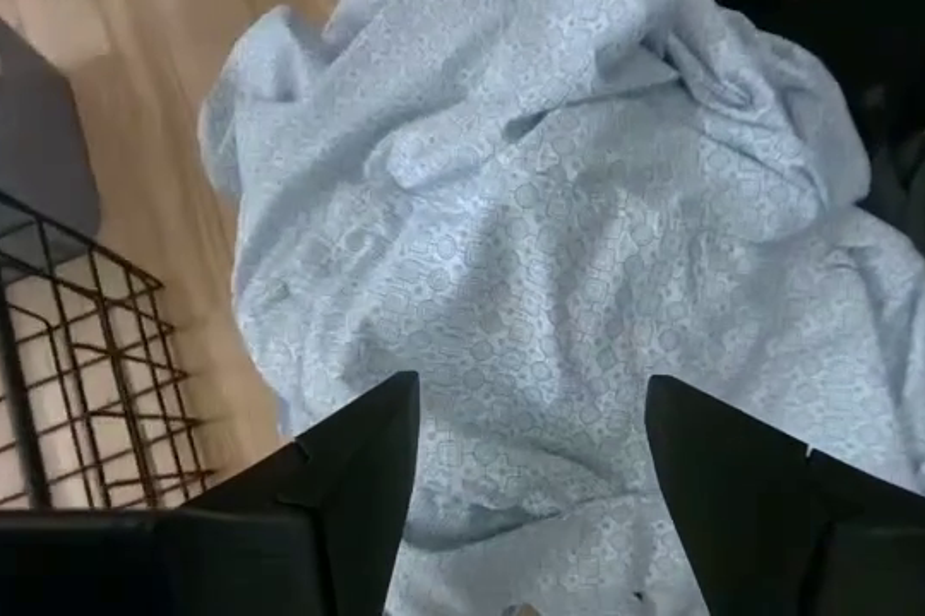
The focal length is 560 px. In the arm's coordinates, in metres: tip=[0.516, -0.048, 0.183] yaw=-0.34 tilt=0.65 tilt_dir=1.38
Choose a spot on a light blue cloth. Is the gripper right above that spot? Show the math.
Light blue cloth: at (547, 180)
Spot straight below the gripper: (545, 440)
Offset right in the image ≈ 0.004 m
Offset up in the image ≈ 0.090 m
Image right, in the arm's axes = (cos(yaw), sin(yaw)) = (cos(-0.34), sin(-0.34)) = (0.943, -0.333)
Image up, in the arm's axes = (-sin(yaw), cos(yaw)) = (0.333, 0.943)
Move = offset right × image right + offset up × image up = 0.004 × (0.943, -0.333) + 0.090 × (0.333, 0.943) = (0.034, 0.084) m
Target = tip + move = (0.516, -0.048) + (0.034, 0.084) = (0.550, 0.036) m
Distance to move = √(0.034² + 0.084²) = 0.091 m
Lined up (within 0.02 m)? 0.091 ≥ 0.02, so no
